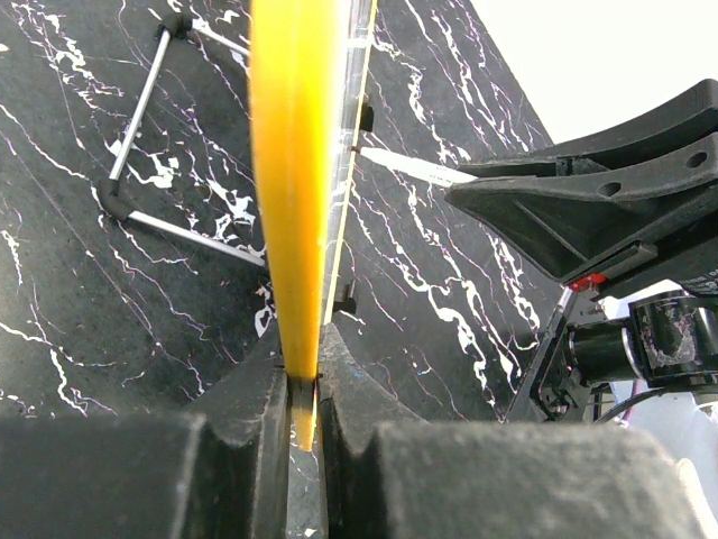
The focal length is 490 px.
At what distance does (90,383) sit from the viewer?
0.724ft

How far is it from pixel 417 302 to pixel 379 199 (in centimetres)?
9.0

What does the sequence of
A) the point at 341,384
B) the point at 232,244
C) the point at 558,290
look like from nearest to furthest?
1. the point at 341,384
2. the point at 232,244
3. the point at 558,290

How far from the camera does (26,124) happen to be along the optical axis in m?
0.233

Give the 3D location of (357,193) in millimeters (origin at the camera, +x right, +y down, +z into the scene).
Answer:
(-2, -60, 389)

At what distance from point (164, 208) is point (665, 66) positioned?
23.70 inches

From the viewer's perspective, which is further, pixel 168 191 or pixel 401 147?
pixel 401 147

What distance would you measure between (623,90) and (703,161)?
0.494m

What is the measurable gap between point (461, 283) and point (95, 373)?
315 millimetres

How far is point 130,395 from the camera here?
0.232 metres

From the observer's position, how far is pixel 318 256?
6.5 centimetres

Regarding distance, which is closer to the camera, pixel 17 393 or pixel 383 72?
pixel 17 393

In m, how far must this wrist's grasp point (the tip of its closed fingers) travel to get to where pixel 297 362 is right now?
0.055

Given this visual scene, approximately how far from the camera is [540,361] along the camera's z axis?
49.7 cm

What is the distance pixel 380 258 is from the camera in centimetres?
38.5

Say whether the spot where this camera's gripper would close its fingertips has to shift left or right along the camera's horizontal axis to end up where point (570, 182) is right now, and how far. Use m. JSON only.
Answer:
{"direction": "right", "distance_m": 0.117}

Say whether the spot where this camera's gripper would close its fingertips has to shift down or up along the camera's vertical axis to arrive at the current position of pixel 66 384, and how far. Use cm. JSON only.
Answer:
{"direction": "down", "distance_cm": 3.5}

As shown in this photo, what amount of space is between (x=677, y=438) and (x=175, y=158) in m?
0.703

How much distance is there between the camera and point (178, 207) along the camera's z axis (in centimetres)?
27.9

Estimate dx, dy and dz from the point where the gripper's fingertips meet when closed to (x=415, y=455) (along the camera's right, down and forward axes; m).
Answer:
(0.021, -0.007, -0.116)

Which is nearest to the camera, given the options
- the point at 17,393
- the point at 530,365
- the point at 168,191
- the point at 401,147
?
the point at 17,393

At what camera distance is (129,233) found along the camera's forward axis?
254 millimetres

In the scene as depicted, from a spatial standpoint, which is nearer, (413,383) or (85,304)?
(85,304)

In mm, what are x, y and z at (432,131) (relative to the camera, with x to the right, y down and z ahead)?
(71, -135, 488)

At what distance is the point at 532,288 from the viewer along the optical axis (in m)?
0.531

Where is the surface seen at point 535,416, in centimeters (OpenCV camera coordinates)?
(16.2, 13.6, 46.4)

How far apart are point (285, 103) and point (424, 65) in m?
0.509
